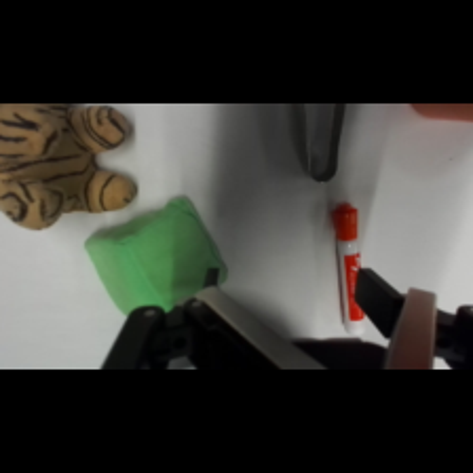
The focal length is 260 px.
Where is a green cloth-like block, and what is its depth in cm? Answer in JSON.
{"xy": [161, 258], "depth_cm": 19.4}
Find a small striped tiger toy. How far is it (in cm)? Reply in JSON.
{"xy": [47, 167], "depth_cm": 16.5}
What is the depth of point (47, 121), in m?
0.14
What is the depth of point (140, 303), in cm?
19.5
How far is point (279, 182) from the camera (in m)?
0.21
